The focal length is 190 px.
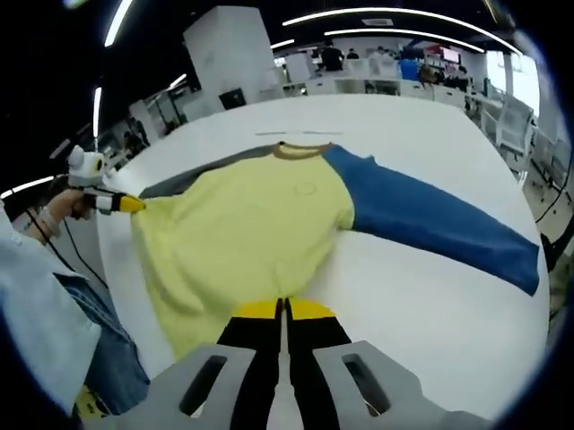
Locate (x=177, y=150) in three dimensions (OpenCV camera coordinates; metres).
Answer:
(-0.499, -0.303, 0.752)

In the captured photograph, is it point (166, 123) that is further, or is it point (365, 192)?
point (166, 123)

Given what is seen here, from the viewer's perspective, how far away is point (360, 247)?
18.7cm

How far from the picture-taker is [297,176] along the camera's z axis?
0.309m

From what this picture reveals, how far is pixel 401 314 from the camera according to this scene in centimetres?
12.4

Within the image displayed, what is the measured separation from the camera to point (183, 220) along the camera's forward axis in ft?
0.947

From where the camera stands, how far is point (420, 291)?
13.2 centimetres

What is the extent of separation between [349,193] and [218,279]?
19.4cm

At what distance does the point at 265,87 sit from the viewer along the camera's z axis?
239.4cm

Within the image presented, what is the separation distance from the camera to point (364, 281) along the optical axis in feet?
0.521

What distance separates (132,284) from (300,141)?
0.452m

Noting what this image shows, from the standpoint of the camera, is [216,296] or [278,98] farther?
[278,98]

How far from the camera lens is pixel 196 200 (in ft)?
1.055

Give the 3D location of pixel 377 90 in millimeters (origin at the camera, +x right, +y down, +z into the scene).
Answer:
(2036, -2755, 3121)

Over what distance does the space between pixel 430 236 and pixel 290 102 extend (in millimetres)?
953

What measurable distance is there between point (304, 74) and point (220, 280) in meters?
2.589

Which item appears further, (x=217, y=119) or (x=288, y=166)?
(x=217, y=119)

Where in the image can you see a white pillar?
(229,49)
